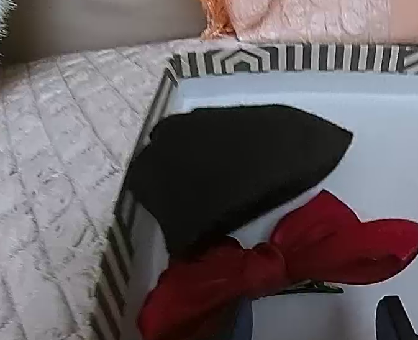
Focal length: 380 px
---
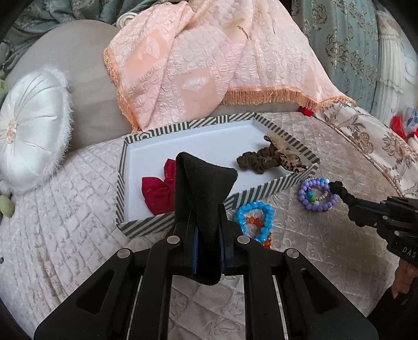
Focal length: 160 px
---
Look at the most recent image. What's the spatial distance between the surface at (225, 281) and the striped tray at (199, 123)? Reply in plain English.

Straight line: 29.0cm.

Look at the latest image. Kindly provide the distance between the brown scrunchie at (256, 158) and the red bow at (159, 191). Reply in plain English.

Approximately 14.8cm.

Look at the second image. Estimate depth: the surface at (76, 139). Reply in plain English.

About 36.7cm from the camera.

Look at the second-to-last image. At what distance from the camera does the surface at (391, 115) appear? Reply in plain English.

Roughly 19.8cm.

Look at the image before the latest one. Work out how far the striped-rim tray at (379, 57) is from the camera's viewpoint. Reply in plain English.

Estimated at 19.9cm.

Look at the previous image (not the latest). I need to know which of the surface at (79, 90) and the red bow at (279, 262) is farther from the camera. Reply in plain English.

The more distant is the surface at (79, 90).

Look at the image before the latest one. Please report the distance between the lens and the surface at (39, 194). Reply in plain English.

20.9cm from the camera.

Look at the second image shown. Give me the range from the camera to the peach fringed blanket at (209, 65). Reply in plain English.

It's 33.6cm away.

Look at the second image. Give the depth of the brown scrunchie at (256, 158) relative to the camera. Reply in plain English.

It's 23.9cm away.

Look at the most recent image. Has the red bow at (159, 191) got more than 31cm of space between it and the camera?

No.

